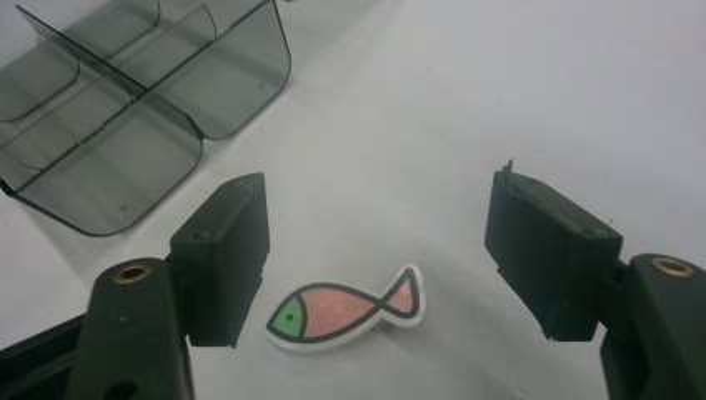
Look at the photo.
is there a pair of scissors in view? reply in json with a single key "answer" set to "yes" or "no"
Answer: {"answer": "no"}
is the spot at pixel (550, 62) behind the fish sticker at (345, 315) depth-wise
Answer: Yes.
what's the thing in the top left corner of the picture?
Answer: a clear gray plastic divided tray
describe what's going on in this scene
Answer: two dark gripper fingers are open over a plain white surface, with a small flat fish-shaped piece with a green head and pinkish body lying near the bottom, between them. a see-through gray plastic organizer with dividers sits in the upper left, and the rest of the surface is mostly empty.
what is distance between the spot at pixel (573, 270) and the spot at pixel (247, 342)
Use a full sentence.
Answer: The 3D distance between the spot at pixel (573, 270) and the spot at pixel (247, 342) comes to 10.2 cm.
